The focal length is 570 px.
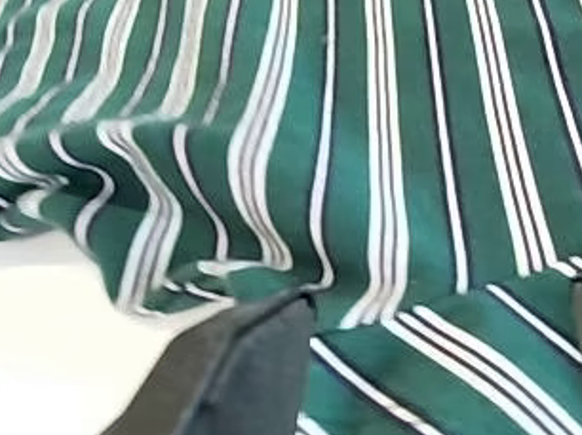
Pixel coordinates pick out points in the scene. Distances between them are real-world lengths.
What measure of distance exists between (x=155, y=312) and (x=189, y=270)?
0.02 m

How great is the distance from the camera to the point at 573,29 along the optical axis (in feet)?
0.69

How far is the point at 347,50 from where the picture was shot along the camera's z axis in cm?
24.7

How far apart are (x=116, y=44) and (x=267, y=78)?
9.6 cm

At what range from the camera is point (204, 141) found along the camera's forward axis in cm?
22.3

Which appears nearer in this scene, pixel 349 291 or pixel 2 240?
pixel 349 291

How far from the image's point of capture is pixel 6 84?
315mm

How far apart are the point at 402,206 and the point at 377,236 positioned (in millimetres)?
15

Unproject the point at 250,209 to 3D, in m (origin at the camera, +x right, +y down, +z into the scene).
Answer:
(-0.014, -0.002, 0.209)

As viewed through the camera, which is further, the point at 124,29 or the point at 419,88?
the point at 124,29

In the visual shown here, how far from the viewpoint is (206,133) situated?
0.22 metres

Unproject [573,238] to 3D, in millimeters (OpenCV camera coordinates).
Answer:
(86, 6, 165)

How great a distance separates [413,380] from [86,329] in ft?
0.41

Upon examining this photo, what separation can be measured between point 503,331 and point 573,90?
98mm

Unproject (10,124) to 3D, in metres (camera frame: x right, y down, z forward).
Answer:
(-0.118, -0.039, 0.283)

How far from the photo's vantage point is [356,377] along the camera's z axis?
16.1 centimetres

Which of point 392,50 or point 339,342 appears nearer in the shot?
point 339,342

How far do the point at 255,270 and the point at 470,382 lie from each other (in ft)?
0.28

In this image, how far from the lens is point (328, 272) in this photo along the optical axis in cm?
18.8

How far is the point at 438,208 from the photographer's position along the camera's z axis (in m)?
0.19

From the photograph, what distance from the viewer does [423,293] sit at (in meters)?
0.17
